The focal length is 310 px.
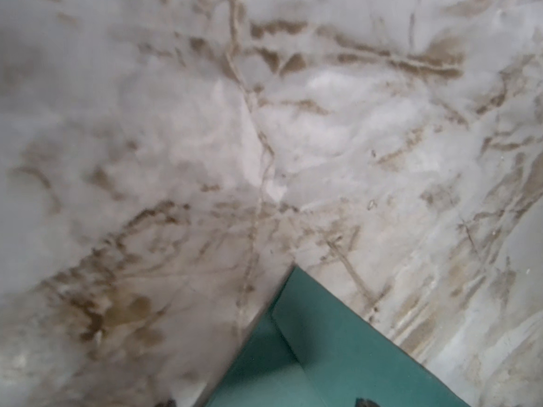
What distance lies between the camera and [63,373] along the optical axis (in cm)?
7.8

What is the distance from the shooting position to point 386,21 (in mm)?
103

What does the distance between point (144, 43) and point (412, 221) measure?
0.333 ft

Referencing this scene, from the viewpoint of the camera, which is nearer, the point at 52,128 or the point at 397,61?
the point at 52,128

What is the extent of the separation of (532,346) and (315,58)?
0.18 meters

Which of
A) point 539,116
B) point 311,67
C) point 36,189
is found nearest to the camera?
point 36,189

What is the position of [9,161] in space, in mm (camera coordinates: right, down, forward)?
(-58, -8, 69)

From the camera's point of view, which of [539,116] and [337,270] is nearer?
[337,270]

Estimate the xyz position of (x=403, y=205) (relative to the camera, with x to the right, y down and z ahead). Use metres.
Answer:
(0.048, 0.001, 0.116)

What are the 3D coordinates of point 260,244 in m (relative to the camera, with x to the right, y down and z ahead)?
(-0.003, 0.012, 0.096)

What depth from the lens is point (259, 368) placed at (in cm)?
10.0

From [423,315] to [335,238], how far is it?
5.8 centimetres

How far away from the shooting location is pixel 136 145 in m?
0.08

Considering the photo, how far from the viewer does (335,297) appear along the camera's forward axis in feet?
0.36

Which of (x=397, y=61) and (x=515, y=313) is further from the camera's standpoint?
(x=515, y=313)

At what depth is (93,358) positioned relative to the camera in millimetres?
80

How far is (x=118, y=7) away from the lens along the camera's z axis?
7.5cm

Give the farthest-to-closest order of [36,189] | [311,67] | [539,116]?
[539,116] → [311,67] → [36,189]

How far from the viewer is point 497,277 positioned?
14.4 cm

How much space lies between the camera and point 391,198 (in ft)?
0.37

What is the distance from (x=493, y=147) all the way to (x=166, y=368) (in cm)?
14.4

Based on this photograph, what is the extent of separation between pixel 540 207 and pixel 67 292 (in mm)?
192

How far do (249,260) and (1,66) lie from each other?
0.232 ft
